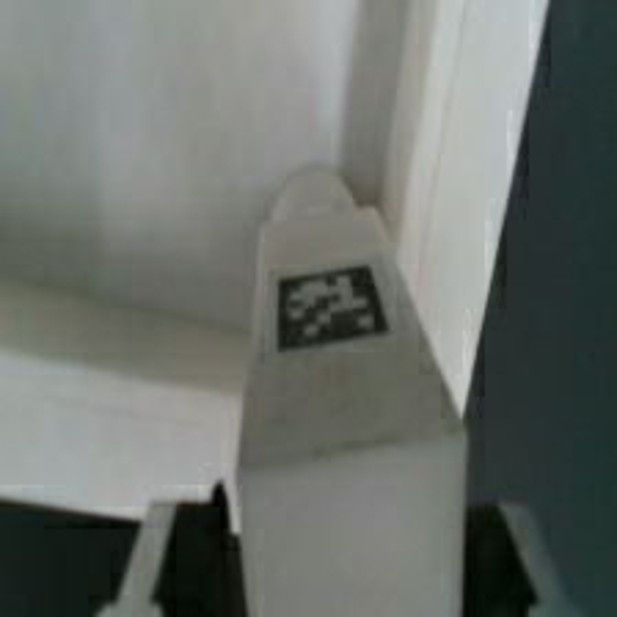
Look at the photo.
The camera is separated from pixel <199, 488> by 0.14 meters.
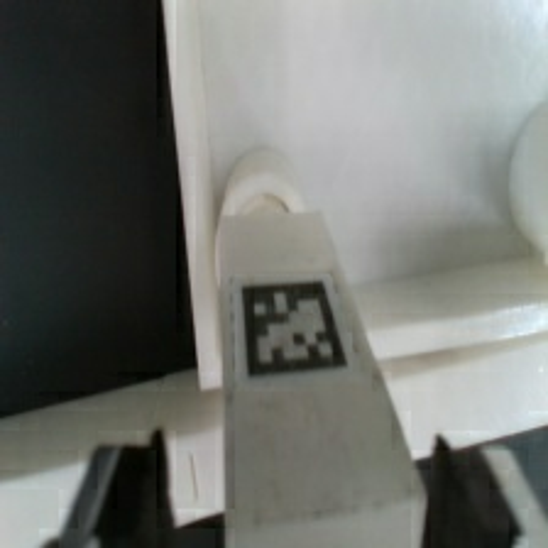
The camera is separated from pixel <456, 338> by 0.14 meters.
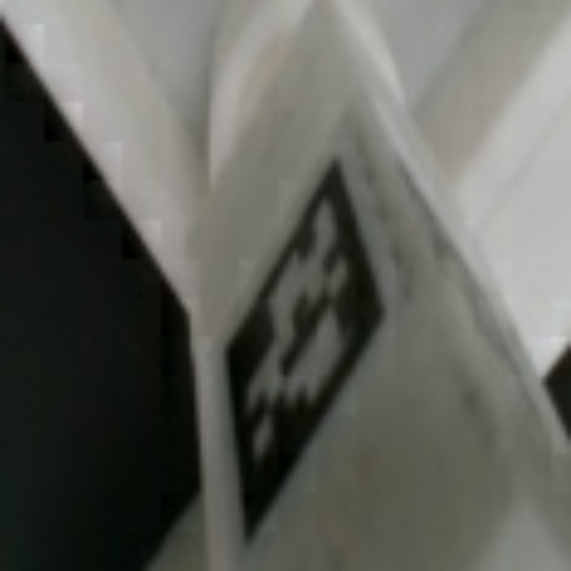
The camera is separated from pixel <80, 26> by 0.13 meters.
